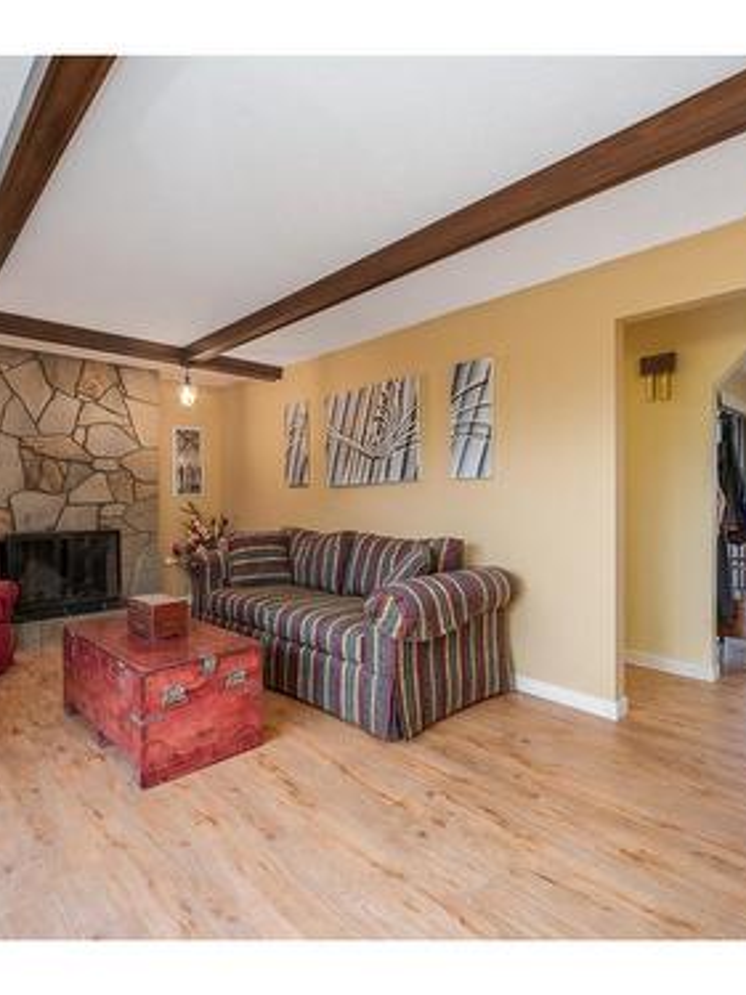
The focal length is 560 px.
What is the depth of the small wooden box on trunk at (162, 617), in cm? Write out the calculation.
Opposite edges: (126, 616), (190, 616)
Physical span ≈ 29.4 cm
Span in pixels = 190 - 126 = 64 px
Distance = focal length × physical span / span in pixels = 560 × 29.4 / 64 = 257.2 cm
